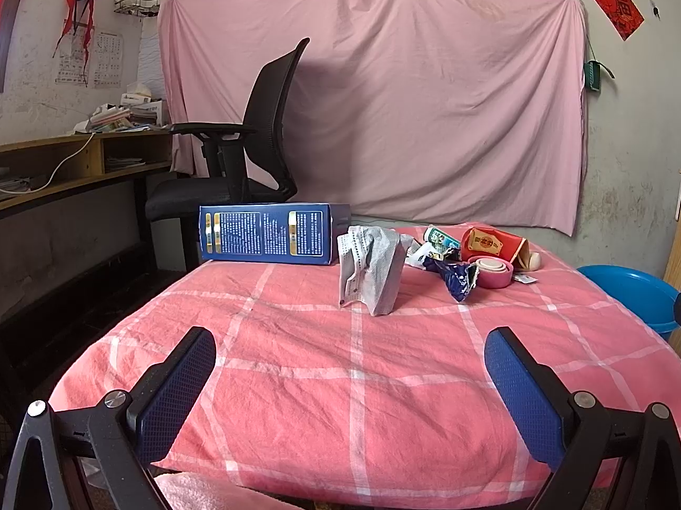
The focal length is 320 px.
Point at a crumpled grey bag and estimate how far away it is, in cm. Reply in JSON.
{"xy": [372, 268], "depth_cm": 28.6}
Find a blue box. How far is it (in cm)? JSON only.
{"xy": [269, 233], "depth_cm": 40.6}
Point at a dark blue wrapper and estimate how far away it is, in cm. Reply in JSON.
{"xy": [453, 276], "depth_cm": 33.0}
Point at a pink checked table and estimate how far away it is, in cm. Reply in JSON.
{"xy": [293, 388], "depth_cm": 20.7}
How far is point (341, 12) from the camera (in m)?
1.101
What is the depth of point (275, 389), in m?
0.206
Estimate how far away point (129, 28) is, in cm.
107.1
